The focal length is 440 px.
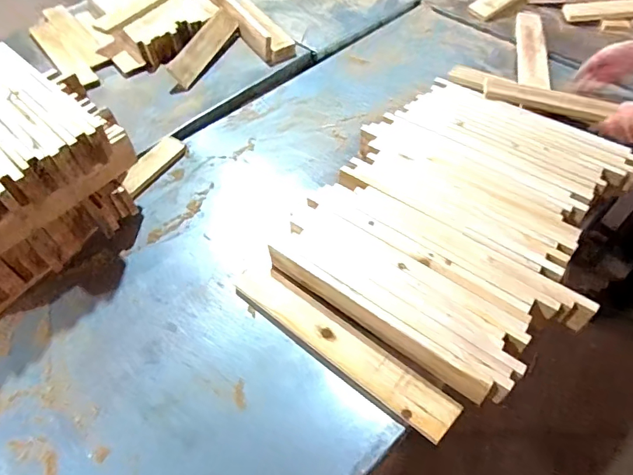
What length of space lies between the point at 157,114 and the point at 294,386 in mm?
903

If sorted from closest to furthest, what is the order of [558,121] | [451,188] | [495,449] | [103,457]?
[103,457], [451,188], [558,121], [495,449]

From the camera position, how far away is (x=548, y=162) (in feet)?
3.457

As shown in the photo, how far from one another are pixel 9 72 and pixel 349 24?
41.46 inches

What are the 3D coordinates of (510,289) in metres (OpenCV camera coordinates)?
(0.364, 0.099, 0.834)

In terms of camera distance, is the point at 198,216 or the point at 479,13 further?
the point at 479,13

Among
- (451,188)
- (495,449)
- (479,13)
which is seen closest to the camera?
(451,188)

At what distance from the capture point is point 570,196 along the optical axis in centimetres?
97.6

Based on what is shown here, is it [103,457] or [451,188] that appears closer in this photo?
[103,457]

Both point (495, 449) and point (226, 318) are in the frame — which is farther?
point (495, 449)

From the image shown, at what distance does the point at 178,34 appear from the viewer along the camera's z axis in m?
1.424

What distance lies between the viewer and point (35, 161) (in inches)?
31.63

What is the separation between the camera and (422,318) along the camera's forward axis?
2.673 feet

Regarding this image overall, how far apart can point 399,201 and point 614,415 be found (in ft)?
3.936

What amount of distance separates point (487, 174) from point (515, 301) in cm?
32.0

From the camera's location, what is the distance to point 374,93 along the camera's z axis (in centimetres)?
136.0

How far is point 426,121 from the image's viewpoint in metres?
1.140

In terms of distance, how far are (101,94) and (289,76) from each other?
0.583m

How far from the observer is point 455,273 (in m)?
0.855

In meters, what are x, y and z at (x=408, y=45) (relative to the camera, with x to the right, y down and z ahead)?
(0.301, -0.628, 1.466)

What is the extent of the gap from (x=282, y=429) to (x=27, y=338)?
55.5 cm

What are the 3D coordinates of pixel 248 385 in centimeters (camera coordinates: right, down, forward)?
(-12.8, 27.8, 80.6)

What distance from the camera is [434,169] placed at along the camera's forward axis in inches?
40.29
